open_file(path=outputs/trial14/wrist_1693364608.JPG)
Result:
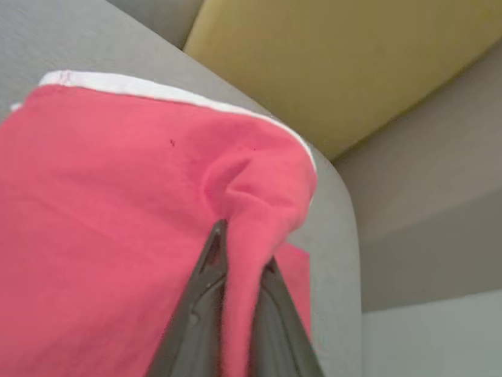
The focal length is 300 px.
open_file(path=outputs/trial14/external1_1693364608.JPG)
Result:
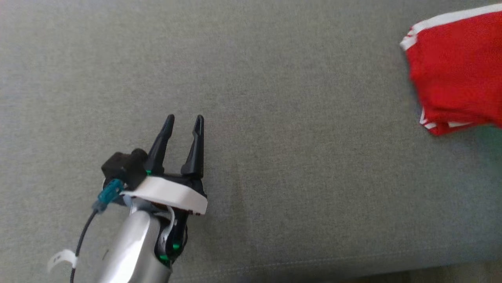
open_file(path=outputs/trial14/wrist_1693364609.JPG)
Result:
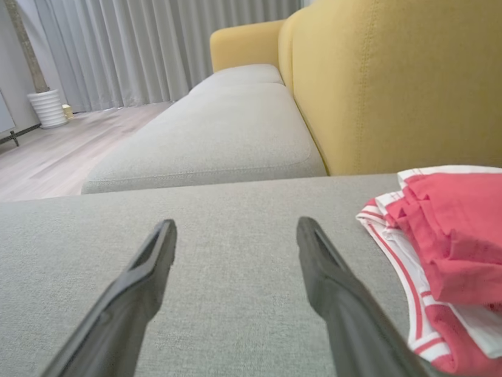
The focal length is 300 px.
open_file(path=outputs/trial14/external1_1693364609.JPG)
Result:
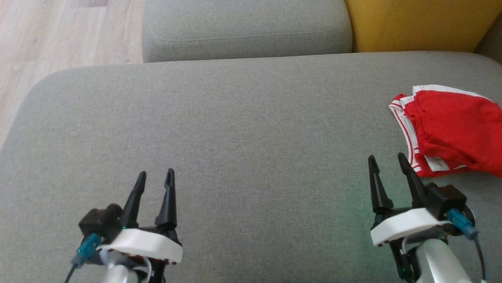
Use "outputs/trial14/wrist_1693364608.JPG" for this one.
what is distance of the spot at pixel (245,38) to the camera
Maybe 37.6 centimetres.
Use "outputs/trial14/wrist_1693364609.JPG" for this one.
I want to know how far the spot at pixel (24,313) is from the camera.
I'd say 23.7 centimetres.
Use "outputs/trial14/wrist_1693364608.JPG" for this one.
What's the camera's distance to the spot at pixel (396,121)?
The spot at pixel (396,121) sits about 45.2 centimetres away.
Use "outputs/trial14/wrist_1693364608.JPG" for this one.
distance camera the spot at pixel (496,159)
Looks like 31.7 centimetres.
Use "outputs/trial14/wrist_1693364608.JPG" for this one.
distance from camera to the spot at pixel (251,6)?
35.0 centimetres, roughly.
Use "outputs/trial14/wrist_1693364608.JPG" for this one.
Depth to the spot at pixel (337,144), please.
I'd estimate 49.5 centimetres.
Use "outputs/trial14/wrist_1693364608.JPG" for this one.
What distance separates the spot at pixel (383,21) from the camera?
About 33.9 centimetres.
